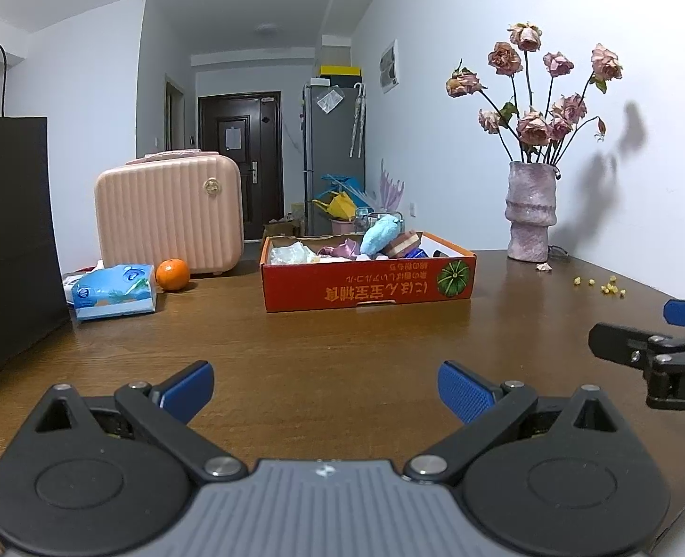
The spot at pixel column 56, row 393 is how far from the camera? 0.2ft.
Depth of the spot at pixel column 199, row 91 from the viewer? 13.4ft.
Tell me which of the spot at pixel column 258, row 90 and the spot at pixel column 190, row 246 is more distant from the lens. The spot at pixel column 258, row 90.
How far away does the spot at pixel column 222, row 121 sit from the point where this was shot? 14.3ft.
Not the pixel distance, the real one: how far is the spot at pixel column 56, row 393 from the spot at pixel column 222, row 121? 16.6ft.
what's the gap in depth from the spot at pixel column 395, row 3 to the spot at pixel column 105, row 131 1.1ft.
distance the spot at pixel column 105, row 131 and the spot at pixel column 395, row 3 8.0ft.
